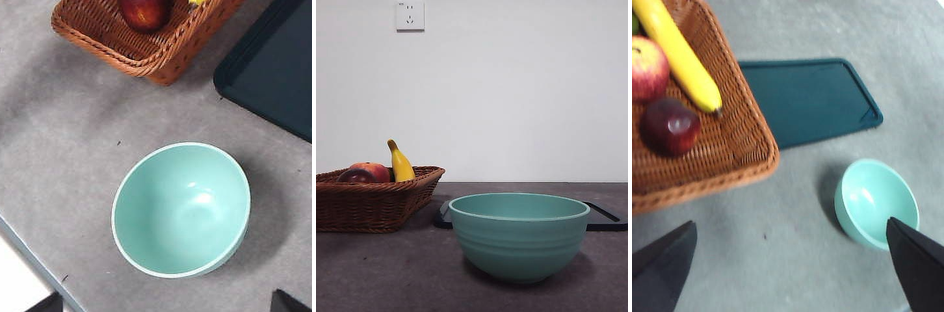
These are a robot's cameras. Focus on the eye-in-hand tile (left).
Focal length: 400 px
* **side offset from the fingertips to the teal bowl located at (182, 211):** right: 1.5 centimetres
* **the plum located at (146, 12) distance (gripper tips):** 41.1 centimetres
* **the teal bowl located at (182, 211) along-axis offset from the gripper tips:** 24.5 centimetres
